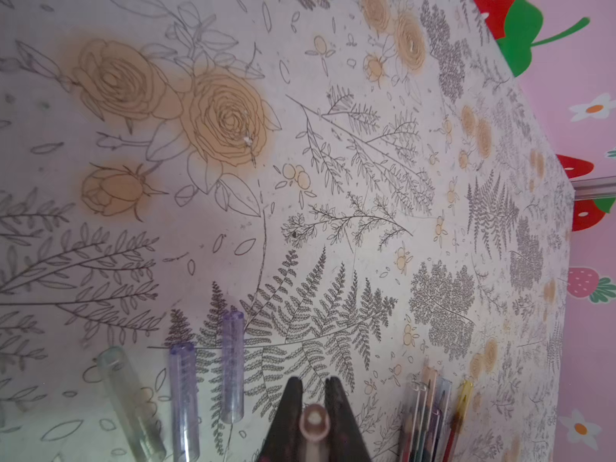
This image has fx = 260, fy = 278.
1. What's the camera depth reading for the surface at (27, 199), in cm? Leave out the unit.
9.1
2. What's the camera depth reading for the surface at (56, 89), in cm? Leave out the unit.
9.5
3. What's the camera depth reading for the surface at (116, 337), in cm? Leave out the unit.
10.2
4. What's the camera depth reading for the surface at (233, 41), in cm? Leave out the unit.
13.1
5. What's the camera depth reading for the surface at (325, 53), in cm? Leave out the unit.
16.4
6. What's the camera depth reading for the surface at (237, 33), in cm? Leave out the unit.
13.2
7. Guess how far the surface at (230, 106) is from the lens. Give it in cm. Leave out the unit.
13.0
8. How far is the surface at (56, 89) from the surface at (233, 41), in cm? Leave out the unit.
7.5
